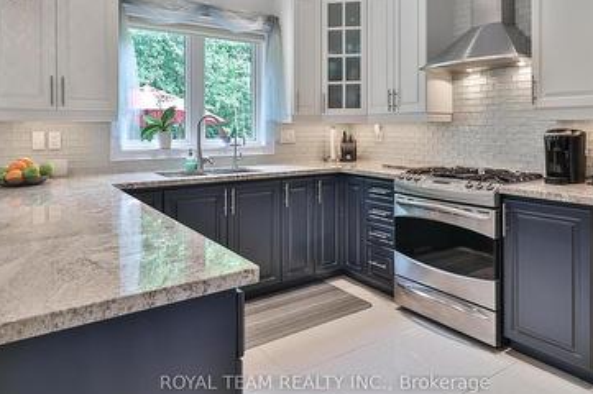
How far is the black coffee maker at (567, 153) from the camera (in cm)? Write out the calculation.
Edges: (564, 128), (564, 184)
Physical size: about 32.4 cm
Size in pixels = 184 - 128 = 56 px
Focal length: about 440 px
Depth = focal length * physical size / size in pixels = 440 * 32.4 / 56 = 254.6 cm
